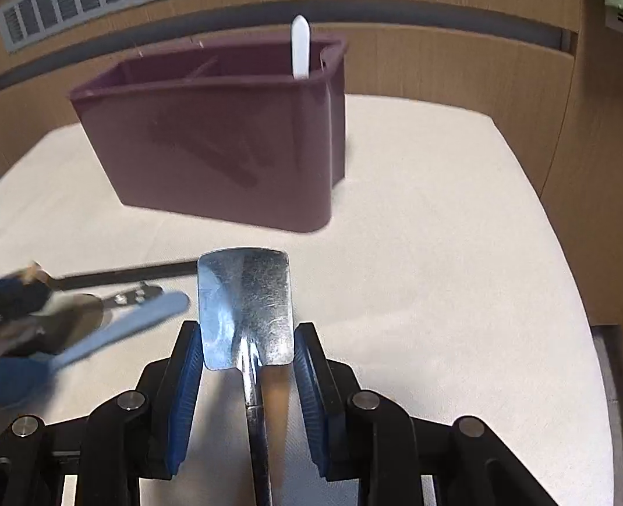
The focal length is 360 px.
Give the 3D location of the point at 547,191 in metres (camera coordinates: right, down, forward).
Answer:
(0.327, -0.079, 0.410)

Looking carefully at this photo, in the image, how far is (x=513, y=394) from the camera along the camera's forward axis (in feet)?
0.489

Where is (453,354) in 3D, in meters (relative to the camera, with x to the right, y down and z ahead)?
(0.074, 0.051, 0.168)

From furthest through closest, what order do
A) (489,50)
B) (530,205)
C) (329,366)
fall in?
(489,50) → (530,205) → (329,366)

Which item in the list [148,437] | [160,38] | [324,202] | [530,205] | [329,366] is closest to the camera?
[148,437]

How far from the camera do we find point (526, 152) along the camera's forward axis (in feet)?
1.243

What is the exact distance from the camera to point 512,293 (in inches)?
7.49

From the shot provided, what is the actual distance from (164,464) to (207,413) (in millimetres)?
97

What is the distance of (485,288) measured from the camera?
19.4 cm

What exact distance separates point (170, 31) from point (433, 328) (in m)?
0.394

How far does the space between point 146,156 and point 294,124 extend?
11.1cm

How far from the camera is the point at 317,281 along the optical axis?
0.670 feet

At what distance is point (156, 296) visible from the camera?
200 mm

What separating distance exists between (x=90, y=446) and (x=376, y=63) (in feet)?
1.272

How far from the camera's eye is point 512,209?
0.789 ft

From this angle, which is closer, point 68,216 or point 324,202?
point 324,202

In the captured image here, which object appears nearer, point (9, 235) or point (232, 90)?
point (232, 90)

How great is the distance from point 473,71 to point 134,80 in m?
0.338

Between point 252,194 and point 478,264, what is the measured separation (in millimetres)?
148

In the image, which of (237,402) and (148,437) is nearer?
(148,437)

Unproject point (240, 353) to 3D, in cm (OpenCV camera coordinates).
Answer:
(-2.3, 3.3, 11.3)

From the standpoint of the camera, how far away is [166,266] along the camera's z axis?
216 millimetres

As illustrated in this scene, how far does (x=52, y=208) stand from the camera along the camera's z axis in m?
0.272
